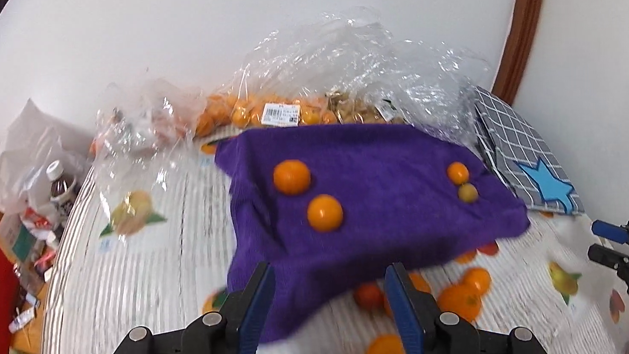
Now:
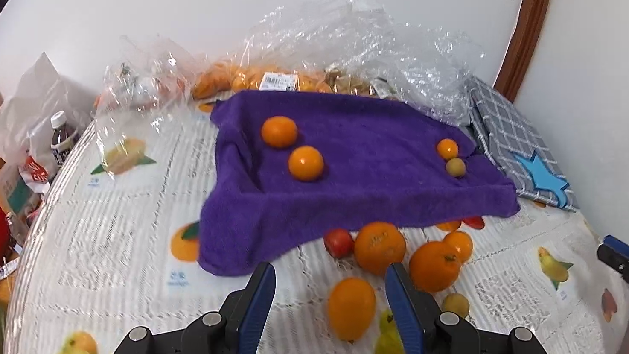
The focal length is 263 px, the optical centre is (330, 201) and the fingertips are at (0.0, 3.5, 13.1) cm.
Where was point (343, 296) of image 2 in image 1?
out of view
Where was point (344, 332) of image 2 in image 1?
out of view
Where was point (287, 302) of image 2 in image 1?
out of view
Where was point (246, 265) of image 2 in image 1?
[283, 332]
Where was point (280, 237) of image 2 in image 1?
[310, 299]
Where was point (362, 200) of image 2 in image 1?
[384, 244]
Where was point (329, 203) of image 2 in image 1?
[353, 254]
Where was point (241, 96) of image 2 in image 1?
[246, 137]
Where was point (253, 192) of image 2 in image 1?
[278, 257]
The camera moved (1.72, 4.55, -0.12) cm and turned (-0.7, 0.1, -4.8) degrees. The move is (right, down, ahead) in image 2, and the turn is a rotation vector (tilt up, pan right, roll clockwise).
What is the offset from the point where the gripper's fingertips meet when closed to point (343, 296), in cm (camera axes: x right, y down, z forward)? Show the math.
Match in image 1: out of view, so can't triangulate
Depth by eye ≈ 15.9 cm
Right of the camera ≈ 0.8 cm
Down from the camera ≈ 6.0 cm
Offset = (right, down, depth) - fingertips = (0.8, 6.0, 15.9) - (0.0, 3.5, 13.1) = (0.8, 2.5, 2.8) cm
Between the fingers? no
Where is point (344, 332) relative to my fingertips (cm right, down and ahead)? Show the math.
Match in image 1: out of view, so can't triangulate
Depth by eye ≈ 15.2 cm
Right of the camera ≈ 0.9 cm
Down from the camera ≈ 8.3 cm
Offset = (right, down, depth) - fingertips = (0.9, 8.3, 15.2) - (0.0, 3.5, 13.1) = (0.9, 4.8, 2.1) cm
Between the fingers? no
